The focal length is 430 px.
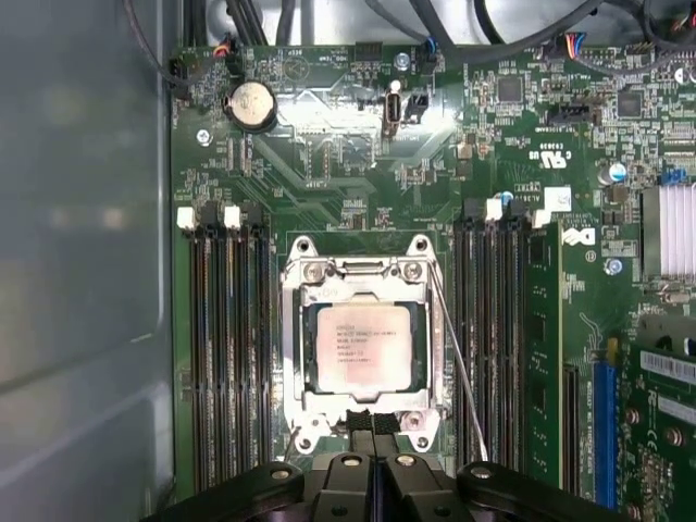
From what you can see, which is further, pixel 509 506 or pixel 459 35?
pixel 459 35

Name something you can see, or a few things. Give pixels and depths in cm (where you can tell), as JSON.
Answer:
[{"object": "thin wire lever", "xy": [463, 372]}, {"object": "case wall", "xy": [76, 273], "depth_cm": 13.7}, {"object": "cpu", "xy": [364, 346], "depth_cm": 19.9}]

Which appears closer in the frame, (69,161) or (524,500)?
(524,500)

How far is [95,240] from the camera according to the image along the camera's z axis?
0.484 ft

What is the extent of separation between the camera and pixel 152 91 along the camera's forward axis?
0.634 feet

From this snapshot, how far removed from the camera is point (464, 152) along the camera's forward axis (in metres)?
0.20

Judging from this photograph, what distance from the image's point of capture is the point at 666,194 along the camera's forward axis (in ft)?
0.65

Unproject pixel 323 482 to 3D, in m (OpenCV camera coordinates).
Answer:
(-0.006, 0.057, 0.112)

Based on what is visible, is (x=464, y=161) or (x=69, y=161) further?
(x=464, y=161)

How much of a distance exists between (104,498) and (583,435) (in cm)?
21.0

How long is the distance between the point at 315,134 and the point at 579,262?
0.465ft

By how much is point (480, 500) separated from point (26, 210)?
0.457 feet

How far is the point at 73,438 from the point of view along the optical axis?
13.5 centimetres

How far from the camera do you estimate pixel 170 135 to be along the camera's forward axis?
206 mm

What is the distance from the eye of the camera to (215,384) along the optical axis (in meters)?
0.20

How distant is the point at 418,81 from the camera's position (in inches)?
8.16

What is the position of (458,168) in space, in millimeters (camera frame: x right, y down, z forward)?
(53, -47, 206)

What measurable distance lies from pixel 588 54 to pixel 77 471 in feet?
0.90
